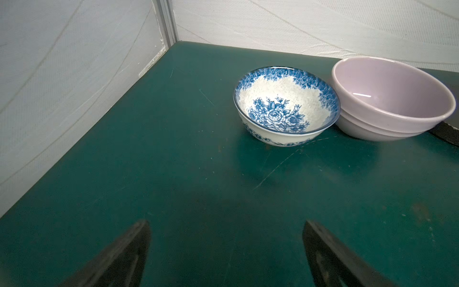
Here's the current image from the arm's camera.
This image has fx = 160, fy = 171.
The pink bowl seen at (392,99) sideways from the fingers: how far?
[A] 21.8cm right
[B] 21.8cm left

[A]

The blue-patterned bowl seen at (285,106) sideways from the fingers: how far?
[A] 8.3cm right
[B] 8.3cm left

[A]

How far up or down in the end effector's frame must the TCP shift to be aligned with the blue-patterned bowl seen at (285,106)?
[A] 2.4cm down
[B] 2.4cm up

[B]

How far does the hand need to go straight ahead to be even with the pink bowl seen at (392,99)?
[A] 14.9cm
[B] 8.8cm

[A]

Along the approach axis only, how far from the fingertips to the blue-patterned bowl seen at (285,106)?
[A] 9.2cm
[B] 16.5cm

[B]

